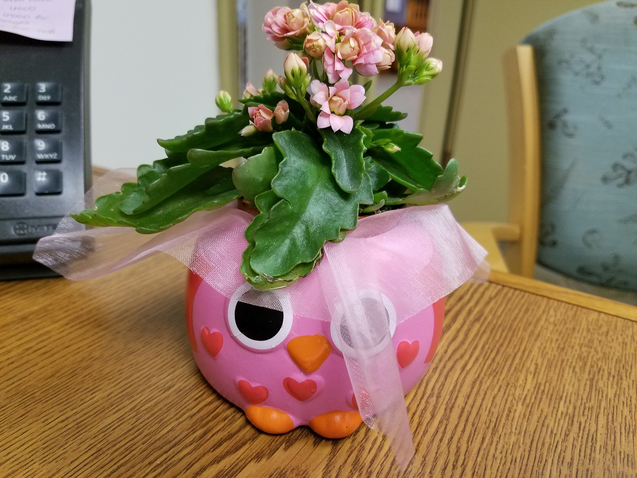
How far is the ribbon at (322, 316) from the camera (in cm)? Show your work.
Endpoints: (39, 239), (438, 345)
Physical size ~ 16.6 cm
Apparent size = sqrt((438 - 39)**2 + (345 - 239)**2) = 413 px
Focal length ~ 480 px
Depth = focal length * physical size / apparent size = 480 * 16.6 / 413 = 19.3 cm
